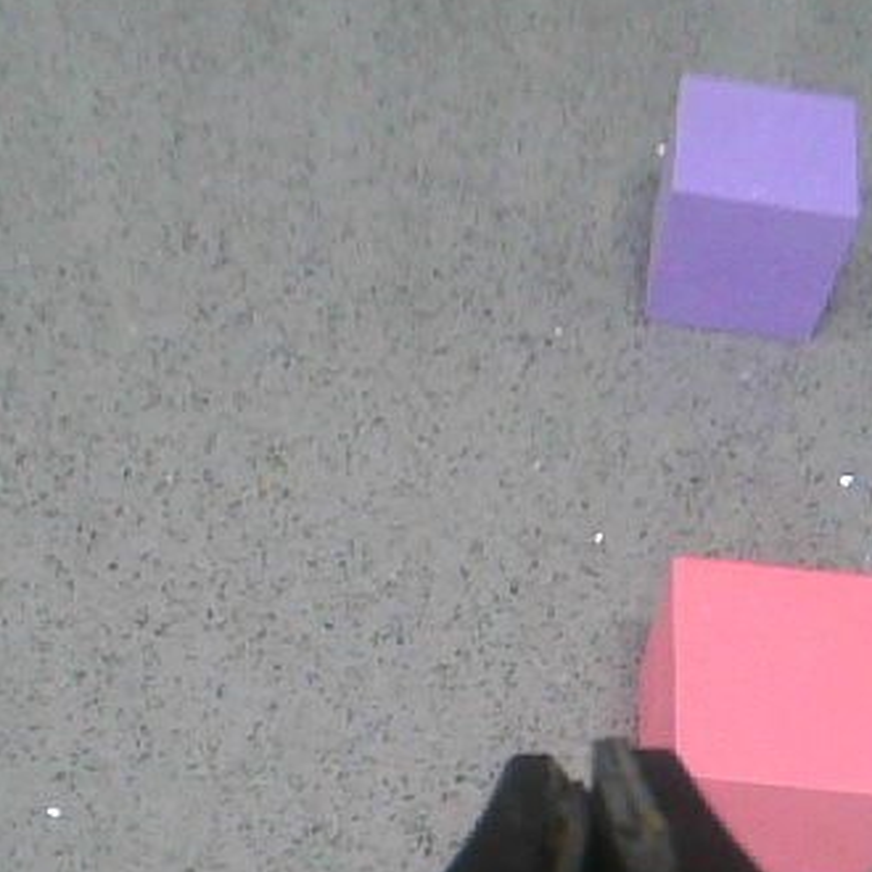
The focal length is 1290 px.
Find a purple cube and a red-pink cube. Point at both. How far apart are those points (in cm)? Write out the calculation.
Purple cube: pixel (757, 218), depth: about 41.5 cm
Red-pink cube: pixel (780, 675), depth: about 31.3 cm
Difference in the image plane: about 13.6 cm
Depth difference = 41.5 - 31.3 = 10.2 cm
Total distance = sqrt(difference in the image plane^2 + depth difference^2) = sqrt(13.6^2 + 10.2^2) = 17.0 cm
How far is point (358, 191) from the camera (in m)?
0.48
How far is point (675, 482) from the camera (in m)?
0.42
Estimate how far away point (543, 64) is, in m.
0.54
